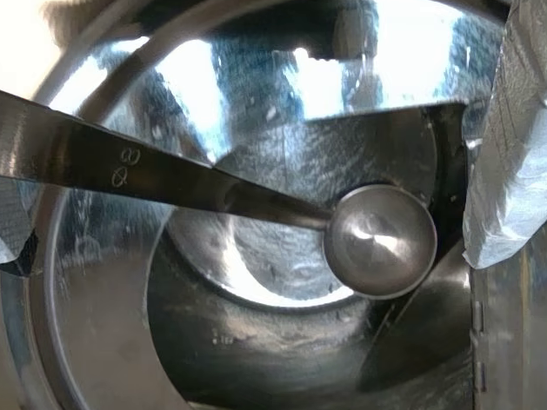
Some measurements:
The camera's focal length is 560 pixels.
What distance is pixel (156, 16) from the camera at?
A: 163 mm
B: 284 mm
A
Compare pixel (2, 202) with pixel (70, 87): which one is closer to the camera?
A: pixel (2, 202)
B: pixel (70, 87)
A
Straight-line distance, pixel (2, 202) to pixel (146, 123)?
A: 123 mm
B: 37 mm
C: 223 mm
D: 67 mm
D
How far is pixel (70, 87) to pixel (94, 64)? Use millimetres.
10 mm.
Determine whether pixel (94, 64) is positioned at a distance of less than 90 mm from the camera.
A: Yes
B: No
B
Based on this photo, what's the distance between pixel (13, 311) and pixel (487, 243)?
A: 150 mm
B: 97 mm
A
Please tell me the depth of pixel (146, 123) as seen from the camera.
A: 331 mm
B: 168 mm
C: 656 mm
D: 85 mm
B
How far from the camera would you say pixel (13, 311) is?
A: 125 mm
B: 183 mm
B
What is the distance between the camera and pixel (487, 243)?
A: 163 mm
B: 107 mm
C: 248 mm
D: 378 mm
B
